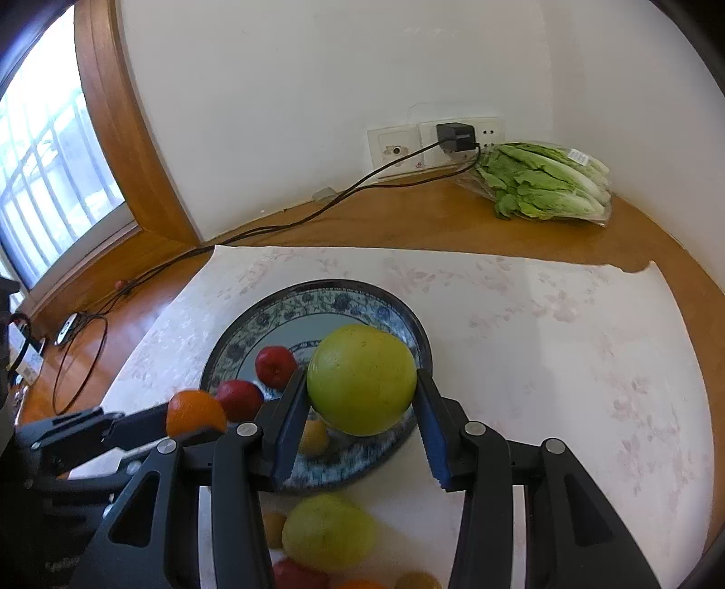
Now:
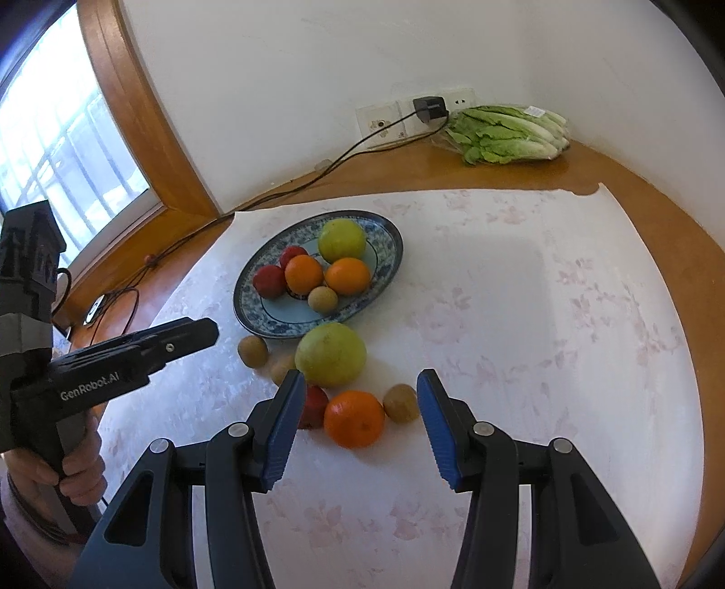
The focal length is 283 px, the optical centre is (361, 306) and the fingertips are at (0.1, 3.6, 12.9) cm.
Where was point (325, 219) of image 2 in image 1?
[321, 288]
